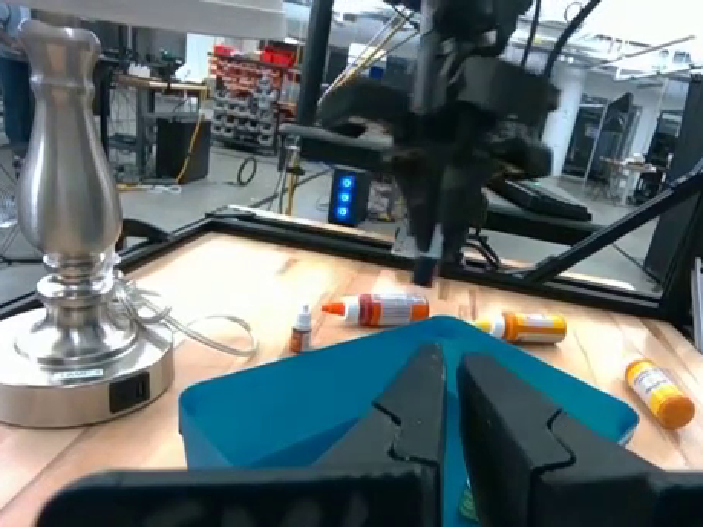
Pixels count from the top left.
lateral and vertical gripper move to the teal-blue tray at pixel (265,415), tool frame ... Left: 10.9cm, down: 14.3cm.
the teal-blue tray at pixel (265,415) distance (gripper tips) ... 25.8cm.
